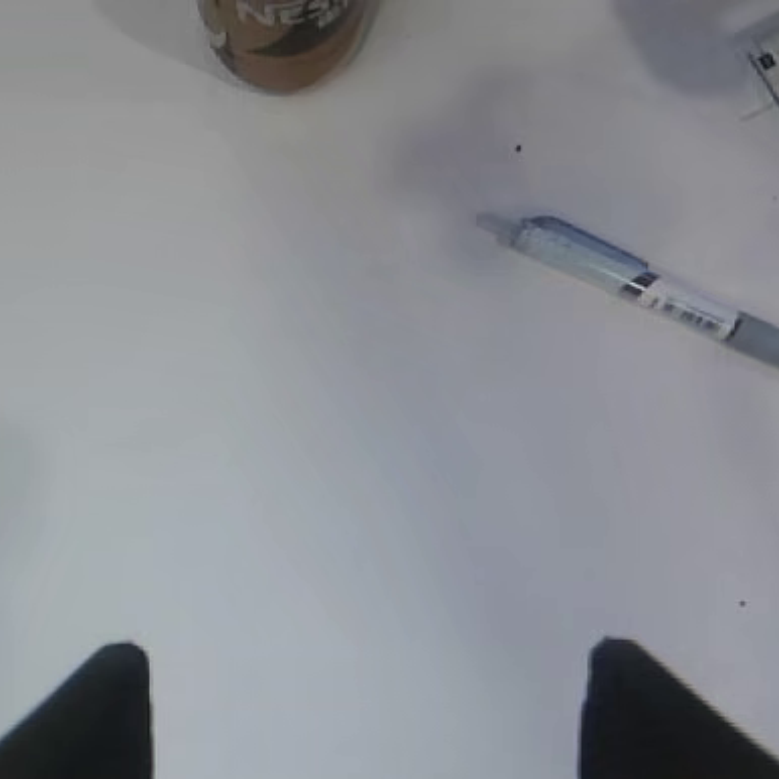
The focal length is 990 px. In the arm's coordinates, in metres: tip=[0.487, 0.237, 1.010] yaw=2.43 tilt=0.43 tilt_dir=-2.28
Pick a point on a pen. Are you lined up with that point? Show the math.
Pen: at (551, 241)
Spot straight below the gripper: (358, 582)
Gap right in the image ≈ 0.067 m
Gap up in the image ≈ 0.121 m
Image right, in the arm's axes = (cos(yaw), sin(yaw)) = (cos(2.43), sin(2.43)) = (-0.757, 0.653)
Image up, in the arm's axes = (-sin(yaw), cos(yaw)) = (-0.653, -0.757)
Move = gap right × image right + gap up × image up = 0.067 × (-0.757, 0.653) + 0.121 × (-0.653, -0.757) = (-0.130, -0.048) m
Goal = tip + move = (0.487, 0.237) + (-0.130, -0.048) = (0.357, 0.189) m
Distance to move = √((-0.130)² + (-0.048)²) = 0.139 m
Lined up (within 0.02 m)? 0.139 ≥ 0.02, so no
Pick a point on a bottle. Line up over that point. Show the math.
Bottle: at (277, 45)
Spot straight below the gripper: (358, 582)
Gap right in the image ≈ -0.028 m
Gap up in the image ≈ 0.174 m
Image right, in the arm's axes = (cos(yaw), sin(yaw)) = (cos(2.43), sin(2.43)) = (-0.757, 0.653)
Image up, in the arm's axes = (-sin(yaw), cos(yaw)) = (-0.653, -0.757)
Move = gap right × image right + gap up × image up = -0.028 × (-0.757, 0.653) + 0.174 × (-0.653, -0.757) = (-0.092, -0.150) m
Goal = tip + move = (0.487, 0.237) + (-0.092, -0.150) = (0.395, 0.087) m
Distance to move = √((-0.092)² + (-0.150)²) = 0.176 m
Lined up before the move (within 0.02 m)? 0.176 ≥ 0.02, so no
